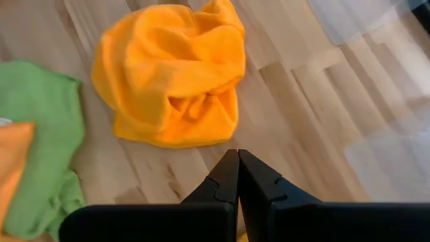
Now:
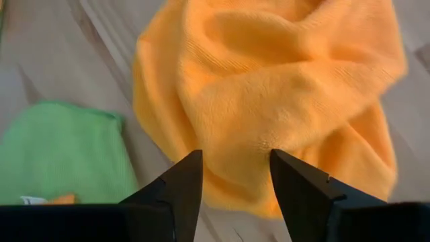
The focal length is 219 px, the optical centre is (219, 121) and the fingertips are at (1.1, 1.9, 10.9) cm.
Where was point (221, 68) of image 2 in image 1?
[151, 55]
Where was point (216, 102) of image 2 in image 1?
[143, 69]
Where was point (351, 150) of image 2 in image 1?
[213, 109]
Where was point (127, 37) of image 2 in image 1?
[95, 29]
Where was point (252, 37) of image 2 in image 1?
[170, 43]
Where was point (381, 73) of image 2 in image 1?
[230, 71]
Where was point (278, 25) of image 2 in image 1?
[184, 37]
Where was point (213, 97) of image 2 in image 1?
[143, 67]
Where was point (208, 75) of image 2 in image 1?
[143, 57]
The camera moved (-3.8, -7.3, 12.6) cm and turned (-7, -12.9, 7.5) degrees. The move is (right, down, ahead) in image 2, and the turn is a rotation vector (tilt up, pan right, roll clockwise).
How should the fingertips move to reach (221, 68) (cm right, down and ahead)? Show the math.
Same point in image 1: (151, 55)
Lens distortion: small
With the camera's turn undone = (151, 55) rotated by (7, 12.9, -7.5) degrees = (191, 35)
Parallax in y = 35 − 68 = -33 px
Pixels from centre = 35 − 121 = -86 px
Depth = (focal length × move down − pixels from centre × move ahead) ÷ parallax = (219 × (-7.3) − (-86) × 12.6) ÷ (-33) = (-1598.7 − (-1083.6)) ÷ (-33) = -515.1 ÷ (-33) = 15.6 cm
Right of the camera = (x − centre x) × depth ÷ focal length = (221 − 219) × 15.6 ÷ 219 = 0.1 cm
Down from the camera = (y − centre y) × depth ÷ focal length = (68 − 121) × 15.6 ÷ 219 = -3.8 cm
Offset = (right, down, depth) − fingertips = (0.1, -3.8, 15.6) − (1.1, 1.9, 10.9) = (-1.0, -5.7, 4.7) cm
If I closed now, would that point be between the fingertips? no
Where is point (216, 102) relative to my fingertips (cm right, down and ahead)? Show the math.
Same point in image 1: (143, 69)
Lens distortion: small
With the camera's turn undone = (143, 69) rotated by (7, 12.9, -7.5) degrees = (186, 51)
Parallax in y = 51 − 102 = -51 px
Pixels from centre = 51 − 121 = -70 px
Depth = (focal length × move down − pixels from centre × move ahead) ÷ parallax = (219 × (-7.3) − (-70) × 12.6) ÷ (-51) = (-1598.7 − (-882)) ÷ (-51) = -716.7 ÷ (-51) = 14.1 cm
Right of the camera = (x − centre x) × depth ÷ focal length = (216 − 219) × 14.1 ÷ 219 = -0.2 cm
Down from the camera = (y − centre y) × depth ÷ focal length = (102 − 121) × 14.1 ÷ 219 = -1.2 cm
Offset = (right, down, depth) − fingertips = (-0.2, -1.2, 14.1) − (1.1, 1.9, 10.9) = (-1.3, -3.1, 3.2) cm
If I closed now, would that point be between the fingertips? no
